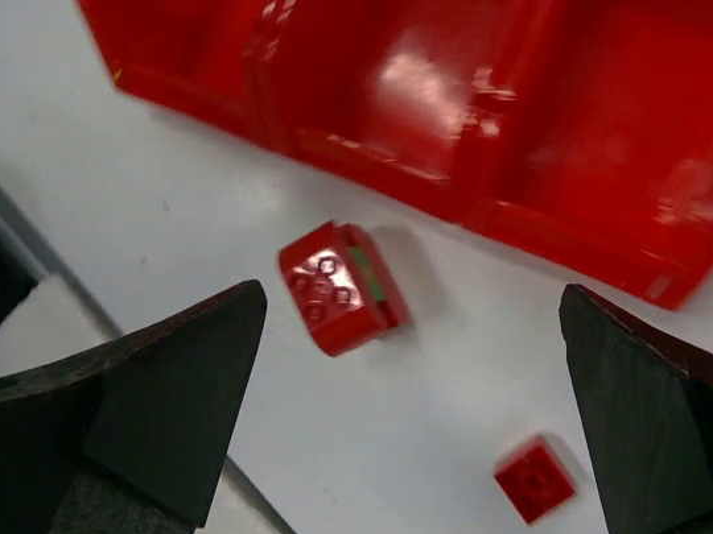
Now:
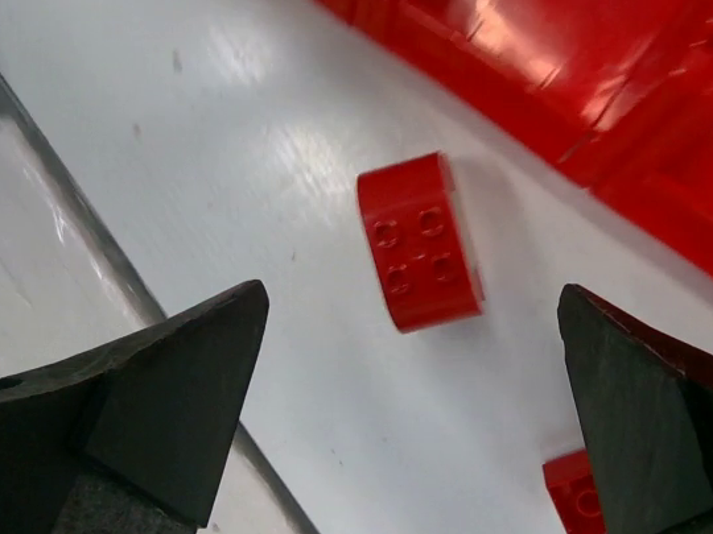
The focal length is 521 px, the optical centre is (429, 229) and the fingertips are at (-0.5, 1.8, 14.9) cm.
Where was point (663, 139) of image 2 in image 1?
[479, 173]
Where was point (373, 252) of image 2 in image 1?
[294, 298]
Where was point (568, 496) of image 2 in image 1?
[516, 481]
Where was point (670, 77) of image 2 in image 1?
[467, 129]
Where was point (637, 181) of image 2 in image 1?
[483, 208]
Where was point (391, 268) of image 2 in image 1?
[307, 304]
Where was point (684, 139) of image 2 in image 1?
[491, 169]
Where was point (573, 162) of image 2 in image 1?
[440, 206]
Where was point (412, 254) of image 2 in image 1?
[321, 291]
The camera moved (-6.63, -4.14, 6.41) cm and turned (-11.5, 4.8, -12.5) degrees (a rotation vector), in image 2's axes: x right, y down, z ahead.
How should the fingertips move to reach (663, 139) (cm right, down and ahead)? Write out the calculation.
Same point in image 1: (479, 173)
Lens distortion: small
With the camera's turn undone = (479, 173) rotated by (11.5, -4.8, 12.5) degrees = (460, 73)
Parallax in x = 460 - 663 = -203 px
Pixels from centre = 460 - 429 = 31 px
Depth = (focal length * move right - pixels from centre * move ahead) / parallax = (521 * (-6.63) - 31 * 6.41) / (-203) = (-3454.23 - 198.71) / (-203) = -3652.94 / (-203) = 18.0 cm
Right of the camera = (x - centre x) * depth / focal length = (663 - 429) * 18.0 / 521 = 8.1 cm
Down from the camera = (y - centre y) * depth / focal length = (139 - 229) * 18.0 / 521 = -3.1 cm
From the fingertips = (right, down, depth) - fingertips = (8.1, -3.1, 18.0) - (-0.5, 1.8, 14.9) = (8.6, -4.9, 3.1) cm
Between the fingers? no
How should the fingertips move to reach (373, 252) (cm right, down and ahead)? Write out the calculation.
Same point in image 1: (294, 298)
Lens distortion: small
With the camera's turn undone = (294, 298) rotated by (11.5, -4.8, 12.5) degrees = (246, 158)
Parallax in x = 246 - 373 = -127 px
Pixels from centre = 246 - 429 = -183 px
Depth = (focal length * move right - pixels from centre * move ahead) / parallax = (521 * (-6.63) - (-183) * 6.41) / (-127) = (-3454.23 - (-1173.03)) / (-127) = -2281.2 / (-127) = 18.0 cm
Right of the camera = (x - centre x) * depth / focal length = (373 - 429) * 18.0 / 521 = -1.9 cm
Down from the camera = (y - centre y) * depth / focal length = (252 - 229) * 18.0 / 521 = 0.8 cm
From the fingertips = (right, down, depth) - fingertips = (-1.9, 0.8, 18.0) - (-0.5, 1.8, 14.9) = (-1.4, -1.0, 3.1) cm
Between the fingers? no
